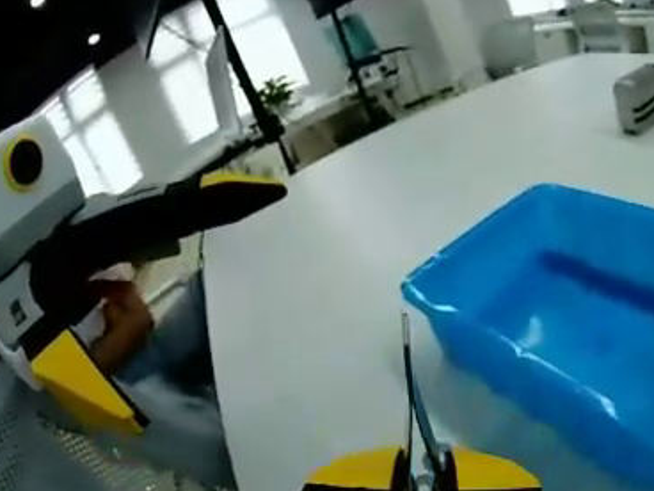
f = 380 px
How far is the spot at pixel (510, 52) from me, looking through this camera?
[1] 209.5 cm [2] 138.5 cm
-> [1]
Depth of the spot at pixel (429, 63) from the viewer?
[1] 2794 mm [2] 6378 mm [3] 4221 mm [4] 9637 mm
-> [3]
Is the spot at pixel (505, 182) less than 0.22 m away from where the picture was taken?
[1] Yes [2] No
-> [2]
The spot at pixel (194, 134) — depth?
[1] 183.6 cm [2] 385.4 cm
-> [2]
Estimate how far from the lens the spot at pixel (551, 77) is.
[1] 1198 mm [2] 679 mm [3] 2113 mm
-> [2]
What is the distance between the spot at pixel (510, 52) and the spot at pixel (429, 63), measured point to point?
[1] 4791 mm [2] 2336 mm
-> [2]
